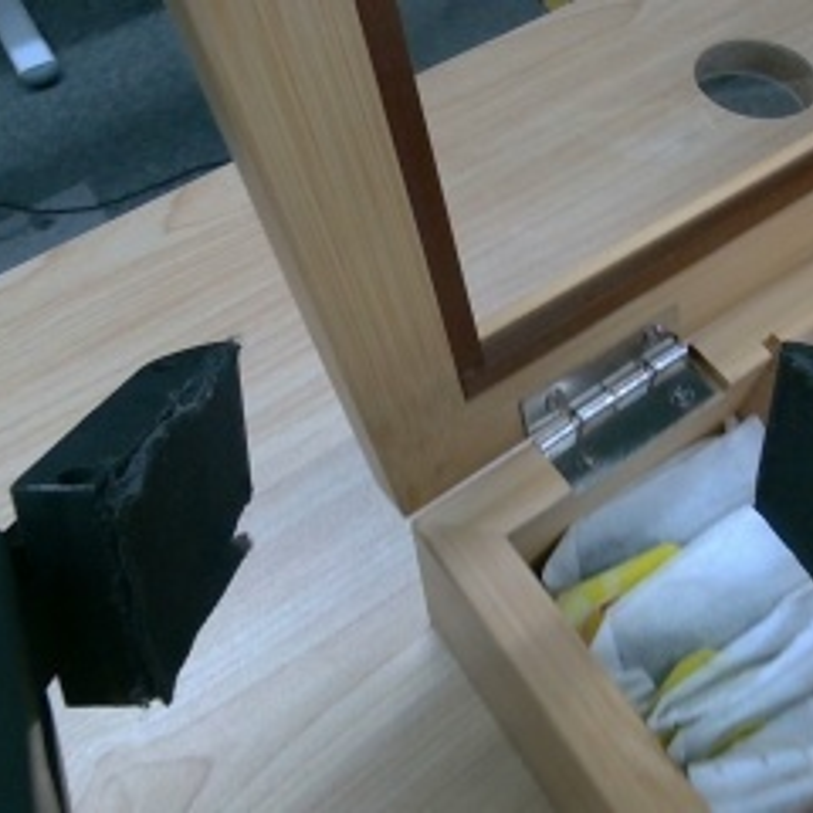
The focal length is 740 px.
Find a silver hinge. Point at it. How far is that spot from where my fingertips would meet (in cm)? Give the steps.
Where the fingertips would meet: pixel (519, 419), depth ~ 11.2 cm
Silver hinge: pixel (614, 401), depth ~ 14.2 cm
Forward = object depth - fingertip depth = 14.2 - 11.2 = 3.0 cm
Right of the fingertips ~ 2.1 cm
Down from the fingertips ~ -0.3 cm
Straight-line distance = sqrt(forward**2 + right**2 + down**2) = sqrt(3.0**2 + 2.1**2 + (-0.3)**2) = 3.7 cm
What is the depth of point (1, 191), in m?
1.19
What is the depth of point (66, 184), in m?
1.20
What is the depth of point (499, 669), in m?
0.13
